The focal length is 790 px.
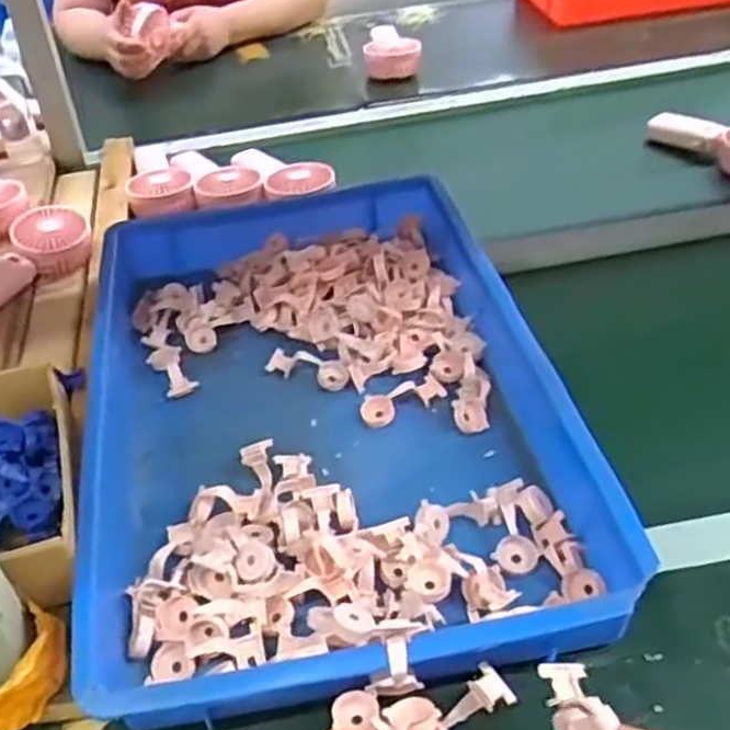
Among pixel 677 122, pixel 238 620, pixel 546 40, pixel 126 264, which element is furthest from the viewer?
pixel 546 40

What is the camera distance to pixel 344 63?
1.256 metres

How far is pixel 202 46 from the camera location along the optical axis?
1284 mm

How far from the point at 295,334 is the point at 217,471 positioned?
0.164 metres

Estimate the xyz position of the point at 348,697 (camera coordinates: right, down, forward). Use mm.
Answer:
(-11, 206, 483)

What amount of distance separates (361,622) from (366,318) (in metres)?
0.329

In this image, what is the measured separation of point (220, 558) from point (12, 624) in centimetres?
14.3

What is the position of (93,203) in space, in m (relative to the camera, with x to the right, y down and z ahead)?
(-0.346, -0.206, 0.987)

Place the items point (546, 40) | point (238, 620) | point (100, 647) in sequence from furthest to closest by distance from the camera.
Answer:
point (546, 40) > point (238, 620) > point (100, 647)

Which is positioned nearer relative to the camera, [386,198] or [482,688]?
[482,688]

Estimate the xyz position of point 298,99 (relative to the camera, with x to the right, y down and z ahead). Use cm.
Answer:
(-10.9, -42.8, 128.7)

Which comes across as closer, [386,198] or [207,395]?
[207,395]

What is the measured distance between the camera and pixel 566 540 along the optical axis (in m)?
0.568

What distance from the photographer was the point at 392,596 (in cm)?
54.2

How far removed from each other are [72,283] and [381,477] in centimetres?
42.3

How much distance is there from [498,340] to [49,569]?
0.404m

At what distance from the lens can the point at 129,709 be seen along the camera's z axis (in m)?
0.459

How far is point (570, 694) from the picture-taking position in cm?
44.7

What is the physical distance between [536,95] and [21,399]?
36.48 inches

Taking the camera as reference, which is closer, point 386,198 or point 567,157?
point 386,198

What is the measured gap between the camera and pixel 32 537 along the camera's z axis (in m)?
0.561

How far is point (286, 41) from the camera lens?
1.358 m

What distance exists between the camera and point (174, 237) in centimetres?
85.2
